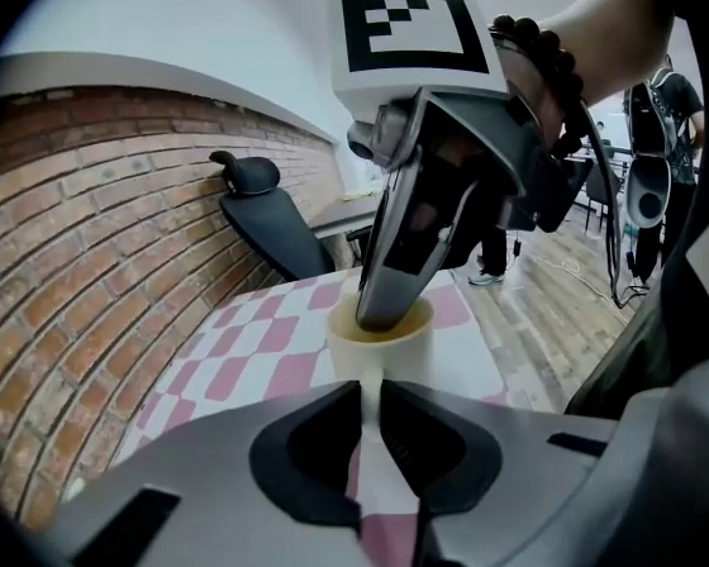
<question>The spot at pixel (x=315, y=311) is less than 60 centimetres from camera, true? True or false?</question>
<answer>true</answer>
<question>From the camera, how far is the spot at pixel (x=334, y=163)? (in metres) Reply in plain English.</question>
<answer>The distance from the camera to the spot at pixel (x=334, y=163) is 2.307 metres.</answer>
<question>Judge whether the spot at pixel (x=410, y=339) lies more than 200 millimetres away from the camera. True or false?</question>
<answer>false</answer>
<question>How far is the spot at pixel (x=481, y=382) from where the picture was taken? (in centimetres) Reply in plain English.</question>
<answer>Looking through the camera, the spot at pixel (x=481, y=382) is about 15.3 centimetres away.</answer>
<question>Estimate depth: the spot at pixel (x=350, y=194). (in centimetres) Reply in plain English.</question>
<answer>From the lens, the spot at pixel (x=350, y=194) is about 164.7 centimetres away.</answer>
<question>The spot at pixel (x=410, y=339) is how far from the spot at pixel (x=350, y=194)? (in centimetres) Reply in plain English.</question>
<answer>Measured in 3D, the distance from the spot at pixel (x=350, y=194) to the spot at pixel (x=410, y=339) is 175.3 centimetres.</answer>
